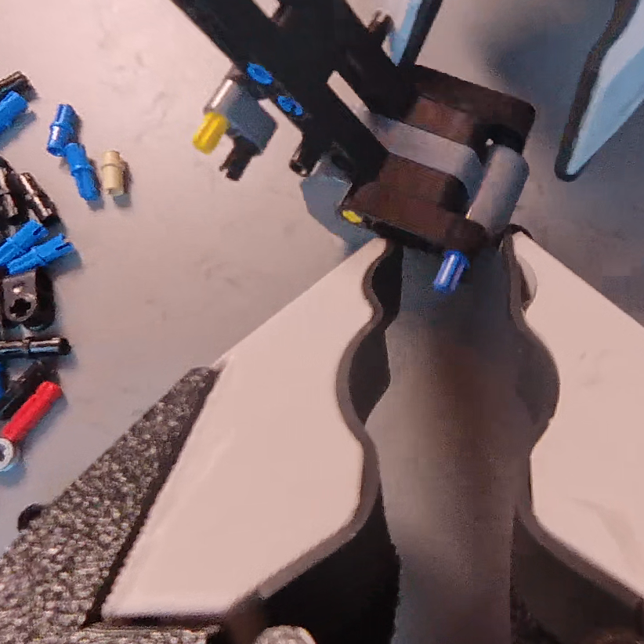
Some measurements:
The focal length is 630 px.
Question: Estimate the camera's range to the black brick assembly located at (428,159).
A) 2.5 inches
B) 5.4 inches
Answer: B)

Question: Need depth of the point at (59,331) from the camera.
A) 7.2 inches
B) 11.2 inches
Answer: A)

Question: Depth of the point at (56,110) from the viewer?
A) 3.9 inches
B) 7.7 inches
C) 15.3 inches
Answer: B)

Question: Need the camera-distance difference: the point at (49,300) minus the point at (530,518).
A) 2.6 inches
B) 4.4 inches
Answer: B)

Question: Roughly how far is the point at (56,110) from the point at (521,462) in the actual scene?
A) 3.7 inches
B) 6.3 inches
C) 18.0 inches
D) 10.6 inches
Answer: B)

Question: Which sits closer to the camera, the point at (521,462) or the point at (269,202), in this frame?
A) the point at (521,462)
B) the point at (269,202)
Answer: A)

